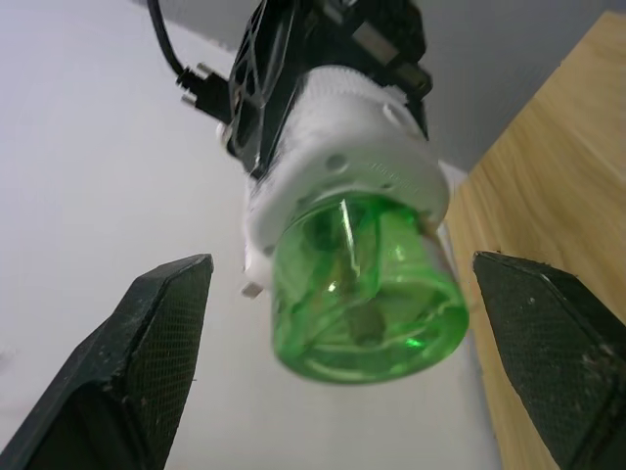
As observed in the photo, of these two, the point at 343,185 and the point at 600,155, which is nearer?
the point at 343,185

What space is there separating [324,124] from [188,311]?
5.5 cm

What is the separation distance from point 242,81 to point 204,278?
0.069 meters

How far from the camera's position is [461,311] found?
9.6 cm

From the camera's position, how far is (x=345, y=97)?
0.106 m

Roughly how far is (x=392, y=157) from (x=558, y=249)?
31.8cm

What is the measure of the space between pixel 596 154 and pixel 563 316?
35.8cm

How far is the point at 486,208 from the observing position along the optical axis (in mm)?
488

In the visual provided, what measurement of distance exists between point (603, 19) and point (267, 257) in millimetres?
488

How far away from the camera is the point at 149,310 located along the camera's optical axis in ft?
0.222

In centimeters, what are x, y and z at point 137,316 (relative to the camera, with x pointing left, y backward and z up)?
(3.1, -6.6, -1.5)

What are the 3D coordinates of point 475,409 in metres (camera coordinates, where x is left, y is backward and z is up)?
(-0.141, -0.334, -0.156)

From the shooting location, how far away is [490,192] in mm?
495

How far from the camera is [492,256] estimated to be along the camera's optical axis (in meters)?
0.095

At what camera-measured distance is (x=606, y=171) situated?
32.5 centimetres

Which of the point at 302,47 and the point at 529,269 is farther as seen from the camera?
the point at 302,47

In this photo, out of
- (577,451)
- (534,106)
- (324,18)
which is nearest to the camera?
(577,451)

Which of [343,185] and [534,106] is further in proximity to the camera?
[534,106]

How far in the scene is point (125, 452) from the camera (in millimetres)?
61

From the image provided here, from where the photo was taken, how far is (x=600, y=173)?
33.1cm

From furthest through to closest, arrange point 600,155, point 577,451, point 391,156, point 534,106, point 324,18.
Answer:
point 534,106 > point 600,155 > point 324,18 > point 391,156 > point 577,451

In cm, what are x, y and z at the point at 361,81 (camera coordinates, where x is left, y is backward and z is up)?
(-1.4, -11.6, 4.5)

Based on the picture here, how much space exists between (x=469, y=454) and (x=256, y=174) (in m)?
0.304
